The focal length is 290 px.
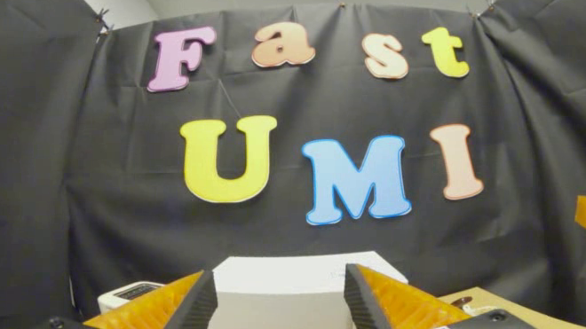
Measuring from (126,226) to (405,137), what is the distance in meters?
1.08

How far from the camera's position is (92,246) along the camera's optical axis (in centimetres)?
85.2

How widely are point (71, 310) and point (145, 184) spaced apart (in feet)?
2.30

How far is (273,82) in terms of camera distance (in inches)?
41.53

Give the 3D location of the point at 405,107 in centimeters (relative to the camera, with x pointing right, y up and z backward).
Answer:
(43.8, 24.2, -102.0)

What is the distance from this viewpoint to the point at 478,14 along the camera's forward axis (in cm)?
116.6

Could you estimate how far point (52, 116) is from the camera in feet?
2.65

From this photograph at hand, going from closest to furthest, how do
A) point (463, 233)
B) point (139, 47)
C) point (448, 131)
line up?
1. point (463, 233)
2. point (448, 131)
3. point (139, 47)

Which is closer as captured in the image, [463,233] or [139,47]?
[463,233]

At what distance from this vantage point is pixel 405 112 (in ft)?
3.33

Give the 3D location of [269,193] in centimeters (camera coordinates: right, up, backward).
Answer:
(-7.8, -11.2, -93.9)

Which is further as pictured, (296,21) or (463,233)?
(296,21)

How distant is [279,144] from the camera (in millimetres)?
980

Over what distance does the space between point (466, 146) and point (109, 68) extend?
1612 mm

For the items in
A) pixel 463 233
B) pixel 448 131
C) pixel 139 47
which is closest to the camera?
pixel 463 233

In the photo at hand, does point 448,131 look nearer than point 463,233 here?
No

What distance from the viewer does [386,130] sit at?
0.99m

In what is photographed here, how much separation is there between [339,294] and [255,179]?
0.54m

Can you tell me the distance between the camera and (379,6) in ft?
3.96

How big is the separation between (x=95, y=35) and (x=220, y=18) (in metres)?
0.69

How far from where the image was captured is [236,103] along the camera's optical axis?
40.42 inches

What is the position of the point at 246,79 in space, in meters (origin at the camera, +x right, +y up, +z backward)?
(-0.183, 0.380, -1.061)

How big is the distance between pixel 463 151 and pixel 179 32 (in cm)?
138.8
